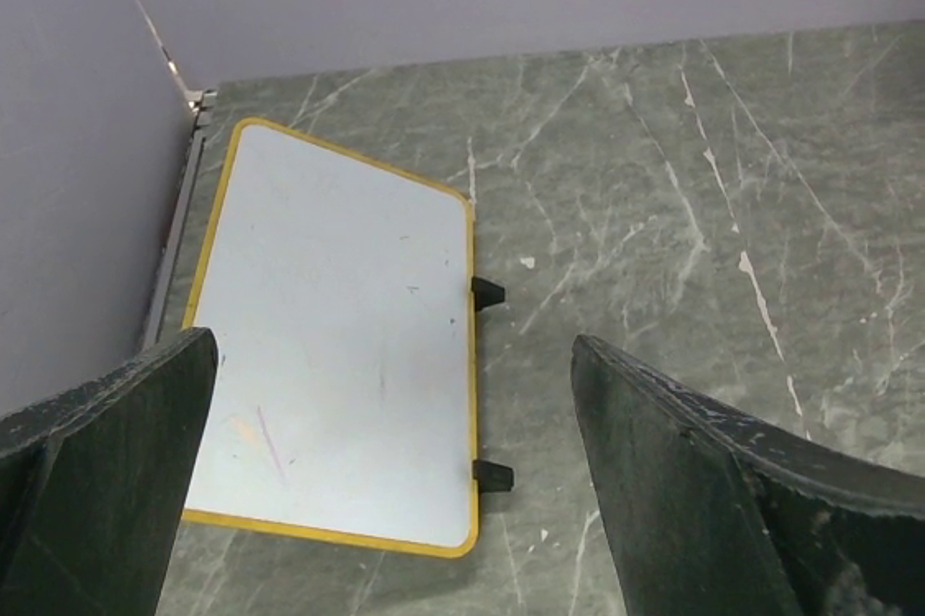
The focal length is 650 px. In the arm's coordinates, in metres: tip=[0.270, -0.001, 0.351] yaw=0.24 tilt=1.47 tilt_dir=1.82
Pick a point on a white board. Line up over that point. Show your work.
White board: pixel (331, 293)
Where the gripper would land: (455, 578)
Gap right in the picture ≈ -0.078 m
Gap up in the picture ≈ 0.172 m
Picture right, in the arm's axes = (cos(yaw), sin(yaw)) = (cos(0.24), sin(0.24)) = (0.971, 0.238)
Picture up, in the arm's axes = (-sin(yaw), cos(yaw)) = (-0.238, 0.971)
Move = gap right * picture right + gap up * picture up = -0.078 * (0.971, 0.238) + 0.172 * (-0.238, 0.971) = (-0.117, 0.148) m
New position = tip + move = (0.270, -0.001) + (-0.117, 0.148) = (0.153, 0.147) m
Distance to move = sqrt((-0.117)^2 + 0.148^2) = 0.189 m
Lined up before the move (within 0.02 m)? 0.189 >= 0.02, so no
